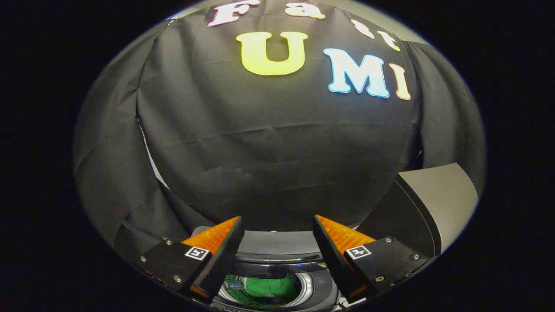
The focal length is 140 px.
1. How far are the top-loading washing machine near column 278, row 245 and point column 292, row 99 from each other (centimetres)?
They're about 60.8 centimetres apart.
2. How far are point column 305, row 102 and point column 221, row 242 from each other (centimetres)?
They're about 63.2 centimetres apart.
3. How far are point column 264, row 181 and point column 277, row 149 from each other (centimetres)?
They're about 19.5 centimetres apart.
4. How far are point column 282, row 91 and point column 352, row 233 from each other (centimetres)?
They're about 61.6 centimetres apart.
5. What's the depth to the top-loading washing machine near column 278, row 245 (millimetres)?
It's roughly 275 millimetres from the lens.
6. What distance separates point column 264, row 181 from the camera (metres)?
Around 0.697 metres.
